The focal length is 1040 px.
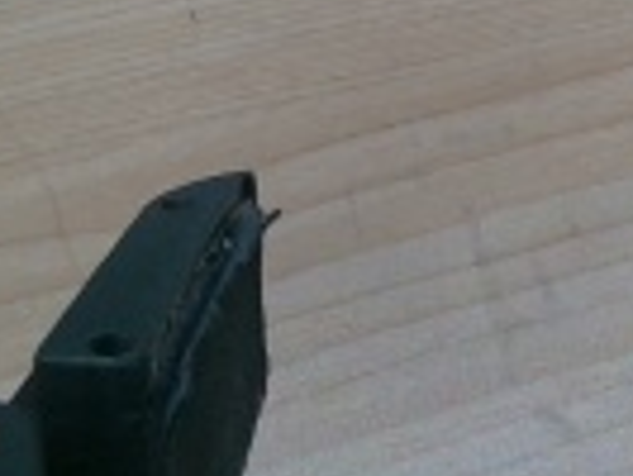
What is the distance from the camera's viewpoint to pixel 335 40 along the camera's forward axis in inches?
7.82

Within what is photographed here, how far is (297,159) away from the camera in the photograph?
187 mm

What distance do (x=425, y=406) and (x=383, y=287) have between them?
0.02 metres

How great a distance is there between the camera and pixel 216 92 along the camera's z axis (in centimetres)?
19.7

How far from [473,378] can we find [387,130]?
5.0cm

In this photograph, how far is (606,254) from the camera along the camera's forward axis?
168mm

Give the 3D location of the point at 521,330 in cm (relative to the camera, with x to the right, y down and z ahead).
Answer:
(3.3, 1.5, 16.4)

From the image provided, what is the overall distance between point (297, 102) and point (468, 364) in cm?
6.1

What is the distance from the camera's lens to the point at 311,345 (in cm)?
16.9

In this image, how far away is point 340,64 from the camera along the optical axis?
7.72 inches

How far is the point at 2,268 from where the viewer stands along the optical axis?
0.19 metres

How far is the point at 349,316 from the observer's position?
0.17 m

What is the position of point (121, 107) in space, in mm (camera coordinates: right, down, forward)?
(-36, -25, 199)

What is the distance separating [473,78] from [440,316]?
0.05m

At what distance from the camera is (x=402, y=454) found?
0.517 feet

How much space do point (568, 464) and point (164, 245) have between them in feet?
0.28

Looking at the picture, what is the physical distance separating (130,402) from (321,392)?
3.66 inches

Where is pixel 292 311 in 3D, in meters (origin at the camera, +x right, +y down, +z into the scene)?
(-0.003, 0.012, 0.172)
